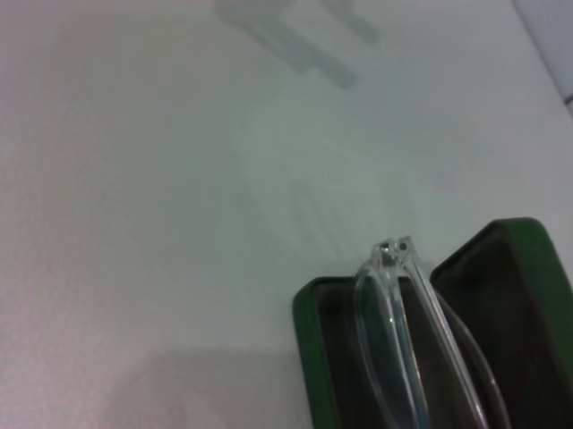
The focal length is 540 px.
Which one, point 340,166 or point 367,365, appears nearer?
point 367,365

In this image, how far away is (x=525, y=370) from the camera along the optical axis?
0.180 m

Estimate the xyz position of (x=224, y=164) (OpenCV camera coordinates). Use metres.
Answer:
(-0.030, -0.023, 0.236)

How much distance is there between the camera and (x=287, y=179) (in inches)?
9.79

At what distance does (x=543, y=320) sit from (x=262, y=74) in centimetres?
17.5

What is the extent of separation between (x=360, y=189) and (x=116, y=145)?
0.380 ft

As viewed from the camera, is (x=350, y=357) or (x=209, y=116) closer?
(x=350, y=357)

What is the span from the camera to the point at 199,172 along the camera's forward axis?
228 mm

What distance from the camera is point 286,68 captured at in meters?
0.287

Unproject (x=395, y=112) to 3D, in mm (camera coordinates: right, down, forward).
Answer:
(59, -60, 312)

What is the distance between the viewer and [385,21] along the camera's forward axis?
35.5 cm

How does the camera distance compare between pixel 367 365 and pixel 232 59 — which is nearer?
pixel 367 365

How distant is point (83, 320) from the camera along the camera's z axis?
0.588 ft

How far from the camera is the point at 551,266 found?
17.9 cm

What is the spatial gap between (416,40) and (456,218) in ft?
0.453

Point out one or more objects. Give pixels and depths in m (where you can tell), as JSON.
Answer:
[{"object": "case", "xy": [313, 358], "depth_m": 0.193}, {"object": "clear glasses", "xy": [394, 340]}]

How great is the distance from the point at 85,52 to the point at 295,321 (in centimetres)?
14.5

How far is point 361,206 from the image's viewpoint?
10.27 inches
